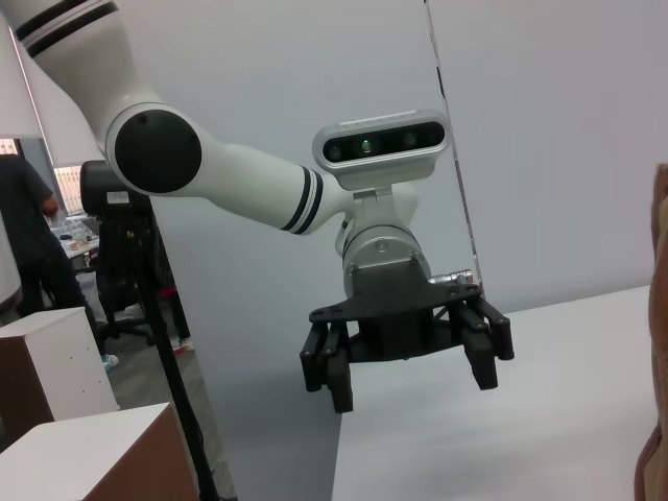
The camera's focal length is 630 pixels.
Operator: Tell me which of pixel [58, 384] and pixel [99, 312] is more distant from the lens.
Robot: pixel [99, 312]
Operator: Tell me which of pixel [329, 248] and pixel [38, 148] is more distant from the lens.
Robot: pixel [38, 148]
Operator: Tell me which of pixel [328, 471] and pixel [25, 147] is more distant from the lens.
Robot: pixel [25, 147]
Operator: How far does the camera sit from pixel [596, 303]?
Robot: approximately 0.86m
